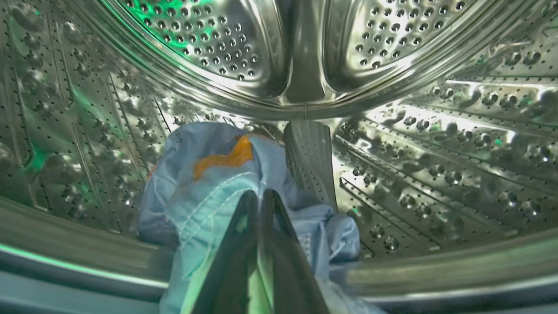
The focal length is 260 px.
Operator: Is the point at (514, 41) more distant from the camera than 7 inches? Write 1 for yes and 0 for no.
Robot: 1
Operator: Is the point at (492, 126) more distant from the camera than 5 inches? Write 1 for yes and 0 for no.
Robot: 1
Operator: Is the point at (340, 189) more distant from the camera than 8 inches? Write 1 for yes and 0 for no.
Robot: 1
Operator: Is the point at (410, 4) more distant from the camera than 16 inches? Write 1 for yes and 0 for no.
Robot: 0
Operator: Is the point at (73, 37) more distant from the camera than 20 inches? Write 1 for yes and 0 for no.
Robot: 0
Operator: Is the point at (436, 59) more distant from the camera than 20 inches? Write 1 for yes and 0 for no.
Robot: 0
